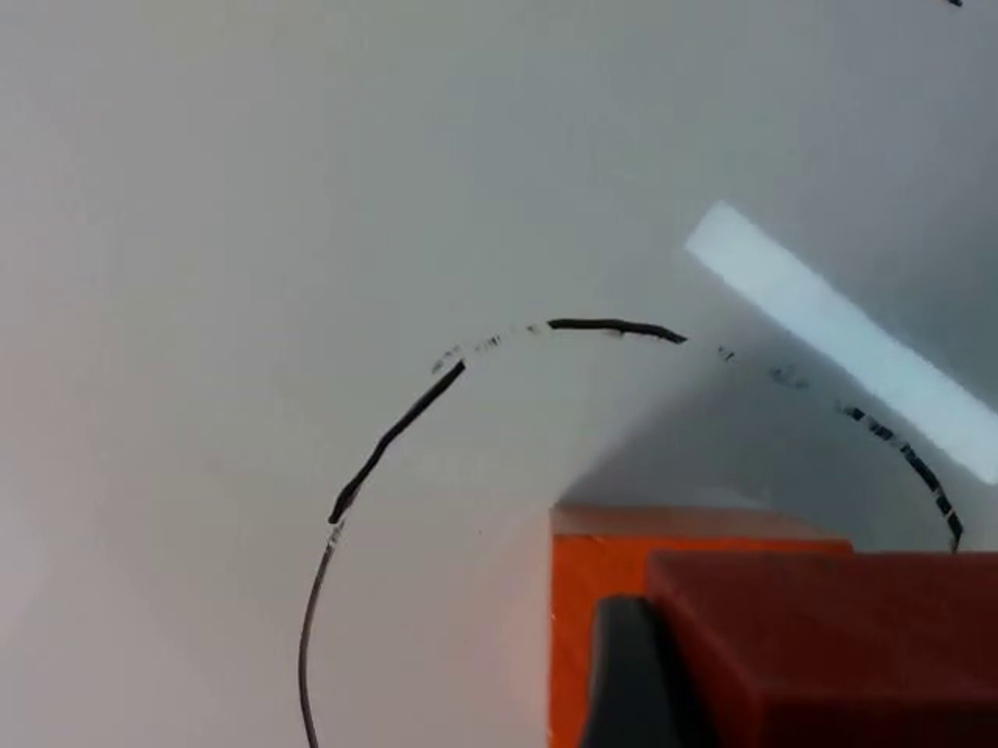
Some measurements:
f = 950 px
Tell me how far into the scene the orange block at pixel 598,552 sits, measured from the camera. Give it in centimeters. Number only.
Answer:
15.5
